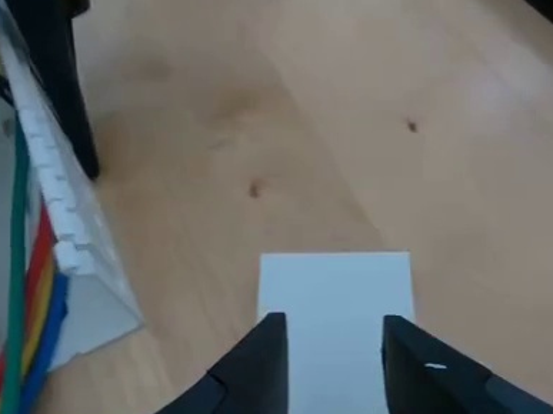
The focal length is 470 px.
<question>How far is the flat white strip at pixel <335, 304> from me, looking through this camera? In m, please. Reply in plain English.</question>
<answer>Estimated at 0.162 metres.</answer>
<question>Does the ray from the fingers go within 0.008 metres of the flat white strip at pixel <335, 304>? Write 1 for yes and 0 for no.</question>
<answer>0</answer>
